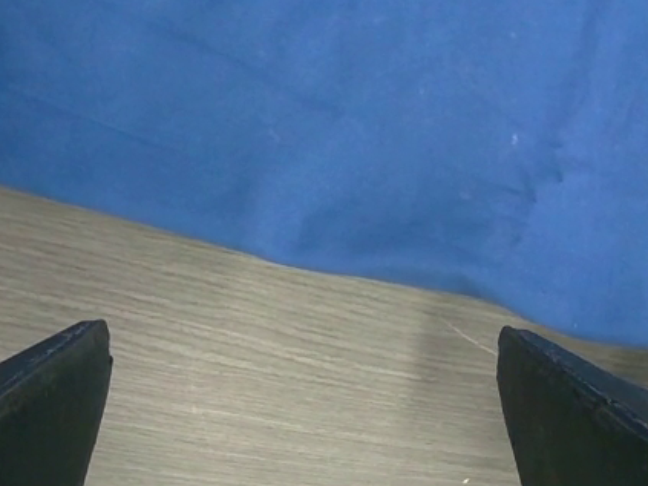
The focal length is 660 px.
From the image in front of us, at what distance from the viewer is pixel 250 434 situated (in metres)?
0.320

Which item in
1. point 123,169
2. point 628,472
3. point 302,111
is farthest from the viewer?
point 302,111

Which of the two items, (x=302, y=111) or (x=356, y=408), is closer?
(x=302, y=111)

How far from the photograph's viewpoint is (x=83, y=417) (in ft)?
0.430

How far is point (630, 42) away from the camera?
338 millimetres

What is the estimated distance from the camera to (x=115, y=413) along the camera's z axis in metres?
0.301

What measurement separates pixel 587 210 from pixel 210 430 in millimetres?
215

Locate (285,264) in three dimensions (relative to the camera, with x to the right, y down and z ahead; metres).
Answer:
(-0.018, 0.010, 0.308)

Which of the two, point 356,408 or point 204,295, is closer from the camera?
point 204,295

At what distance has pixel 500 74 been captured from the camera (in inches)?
12.98

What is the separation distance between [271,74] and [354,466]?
0.651ft

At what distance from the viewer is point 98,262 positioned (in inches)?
11.57

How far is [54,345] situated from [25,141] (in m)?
0.181

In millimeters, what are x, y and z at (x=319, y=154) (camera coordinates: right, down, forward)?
(-2, -41, 309)

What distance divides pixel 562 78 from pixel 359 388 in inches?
7.33

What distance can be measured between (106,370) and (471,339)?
24.0cm

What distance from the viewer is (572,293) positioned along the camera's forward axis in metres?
0.331

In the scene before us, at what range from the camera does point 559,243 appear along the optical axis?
0.330m

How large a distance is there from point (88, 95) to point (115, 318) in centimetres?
9.8

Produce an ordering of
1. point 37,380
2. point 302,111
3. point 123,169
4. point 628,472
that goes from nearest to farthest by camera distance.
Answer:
point 628,472 < point 37,380 < point 123,169 < point 302,111

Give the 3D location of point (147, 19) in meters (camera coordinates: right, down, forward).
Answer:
(-0.077, -0.097, 0.287)

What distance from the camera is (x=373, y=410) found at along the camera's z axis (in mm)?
338
